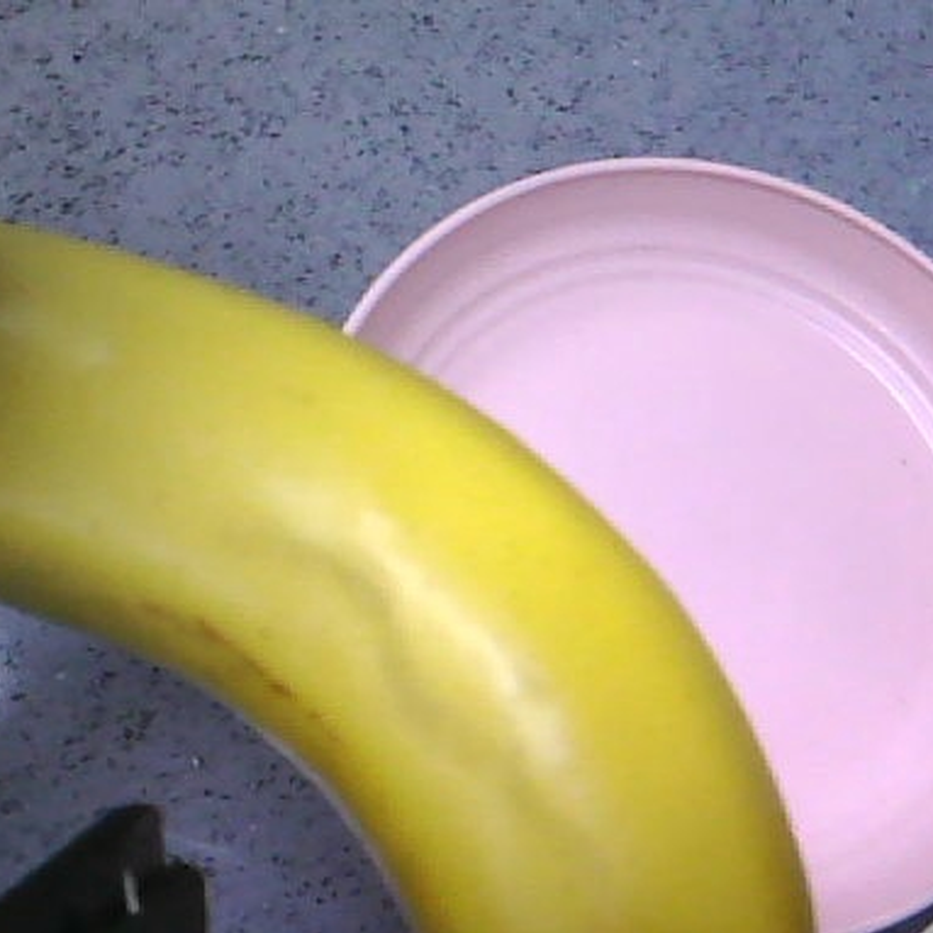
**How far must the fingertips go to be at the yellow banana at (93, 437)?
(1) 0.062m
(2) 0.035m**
1

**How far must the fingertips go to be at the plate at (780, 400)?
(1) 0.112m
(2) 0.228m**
2

